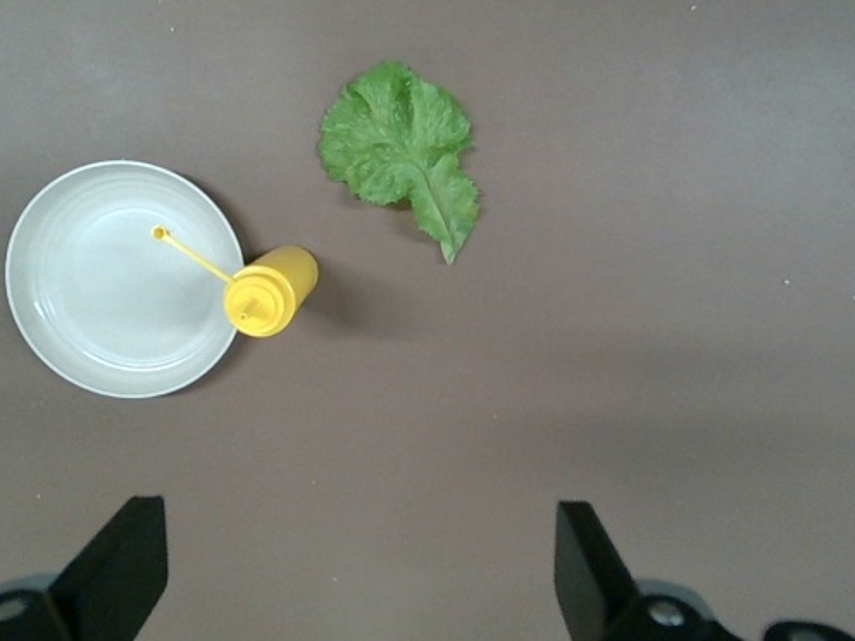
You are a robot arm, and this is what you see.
From the fingertips, the distance to the lettuce leaf comes to 42.3 centimeters.
